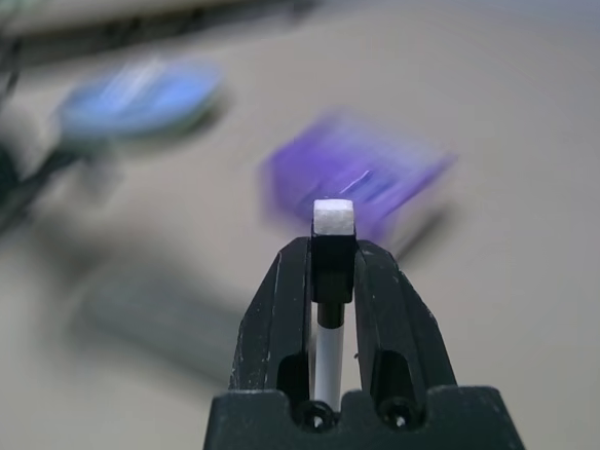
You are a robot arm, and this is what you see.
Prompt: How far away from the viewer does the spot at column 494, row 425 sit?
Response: 2.3 in

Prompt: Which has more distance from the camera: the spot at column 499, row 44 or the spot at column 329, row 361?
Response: The spot at column 499, row 44

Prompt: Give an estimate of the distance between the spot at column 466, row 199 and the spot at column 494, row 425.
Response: 13.3 in

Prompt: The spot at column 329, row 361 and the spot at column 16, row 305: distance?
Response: 10.0 in

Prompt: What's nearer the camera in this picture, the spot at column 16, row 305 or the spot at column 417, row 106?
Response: The spot at column 16, row 305

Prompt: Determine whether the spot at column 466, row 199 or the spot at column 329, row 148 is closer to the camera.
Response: The spot at column 329, row 148

